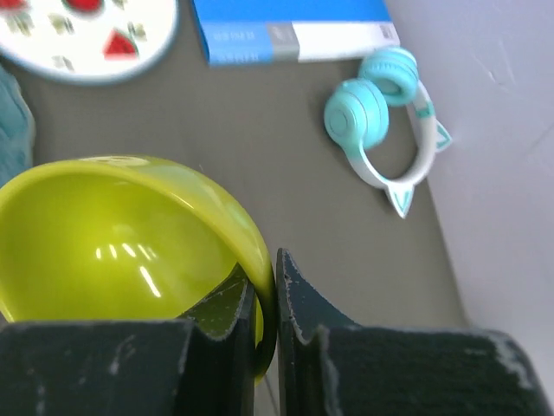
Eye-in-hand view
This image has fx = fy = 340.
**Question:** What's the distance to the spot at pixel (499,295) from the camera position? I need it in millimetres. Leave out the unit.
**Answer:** 516

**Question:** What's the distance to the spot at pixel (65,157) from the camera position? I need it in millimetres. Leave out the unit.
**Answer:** 338

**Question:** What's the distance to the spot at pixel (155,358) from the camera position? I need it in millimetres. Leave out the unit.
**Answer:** 32

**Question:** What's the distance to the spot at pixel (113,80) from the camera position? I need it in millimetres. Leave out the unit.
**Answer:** 365

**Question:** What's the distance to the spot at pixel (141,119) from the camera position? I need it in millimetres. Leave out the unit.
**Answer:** 373

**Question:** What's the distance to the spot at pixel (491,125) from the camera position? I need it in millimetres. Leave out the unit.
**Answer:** 474

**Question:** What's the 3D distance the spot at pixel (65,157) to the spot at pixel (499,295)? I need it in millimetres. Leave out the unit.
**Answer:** 612

